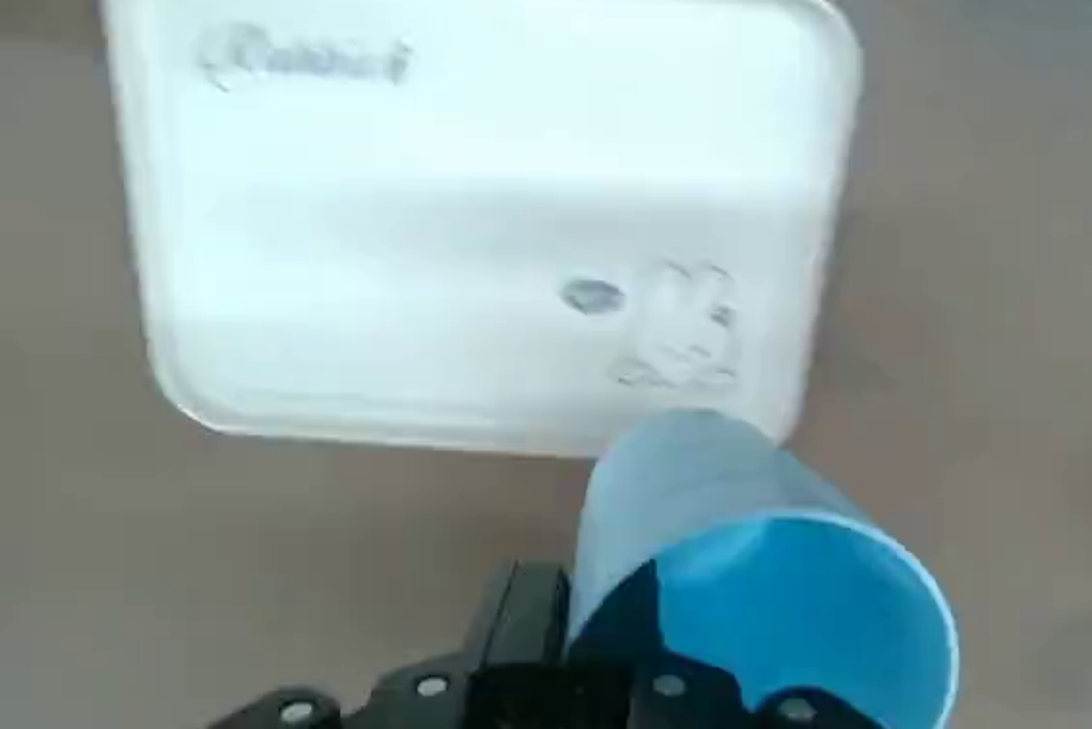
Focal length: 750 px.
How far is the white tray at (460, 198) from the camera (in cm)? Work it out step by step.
True size ≈ 31.8 cm
Opposite edges: (127, 166), (830, 242)
Size in the image = √((830 − 127)² + (242 − 166)²) = 707 px
Distance from the camera = focal length × true size ÷ size in the image = 750 × 31.8 ÷ 707 = 33.7 cm
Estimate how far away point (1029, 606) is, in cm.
43.1
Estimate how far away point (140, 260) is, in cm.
34.1
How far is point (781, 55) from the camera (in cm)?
32.0
